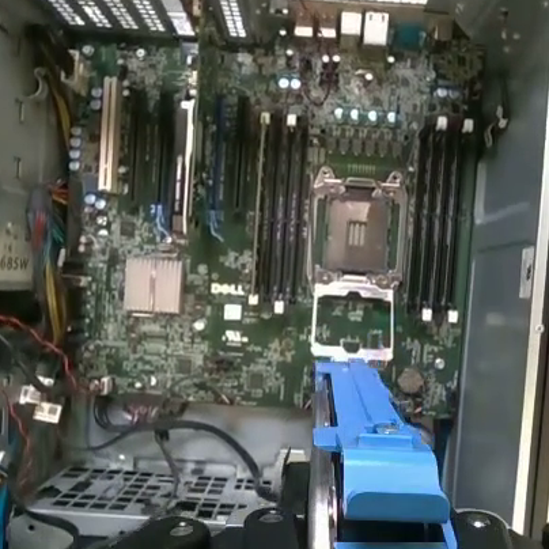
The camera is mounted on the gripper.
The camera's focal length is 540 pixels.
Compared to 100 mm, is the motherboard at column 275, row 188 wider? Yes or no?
yes
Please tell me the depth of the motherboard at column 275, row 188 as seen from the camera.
About 42.9 cm from the camera.
